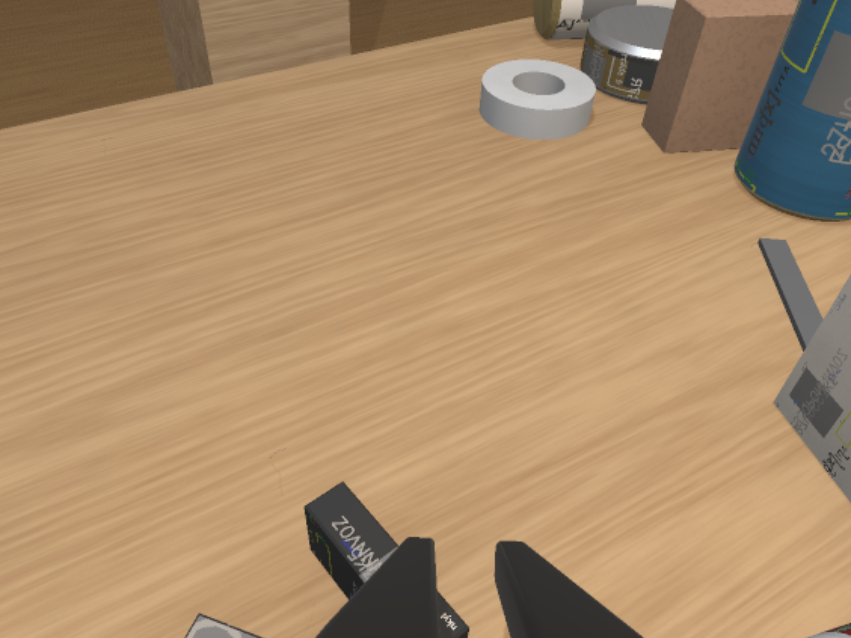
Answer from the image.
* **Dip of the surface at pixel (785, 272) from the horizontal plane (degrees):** 1
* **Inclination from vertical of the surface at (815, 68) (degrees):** 0
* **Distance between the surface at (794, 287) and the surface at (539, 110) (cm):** 16.8
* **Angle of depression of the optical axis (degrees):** 43
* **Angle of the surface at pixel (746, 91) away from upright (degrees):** 0
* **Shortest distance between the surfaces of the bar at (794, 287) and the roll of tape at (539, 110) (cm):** 12.7
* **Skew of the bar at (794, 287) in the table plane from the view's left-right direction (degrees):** 85
